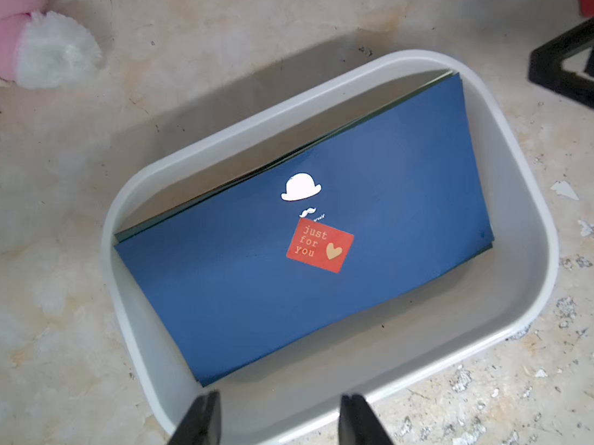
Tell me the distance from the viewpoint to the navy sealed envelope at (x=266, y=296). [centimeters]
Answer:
22.9 cm
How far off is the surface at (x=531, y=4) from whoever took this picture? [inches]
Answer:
11.2 in
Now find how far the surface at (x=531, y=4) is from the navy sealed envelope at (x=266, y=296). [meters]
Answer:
0.295 m
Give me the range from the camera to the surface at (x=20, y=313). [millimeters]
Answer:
271 mm
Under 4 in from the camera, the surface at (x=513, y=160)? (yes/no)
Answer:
no
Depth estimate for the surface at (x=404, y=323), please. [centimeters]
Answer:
26.8 cm
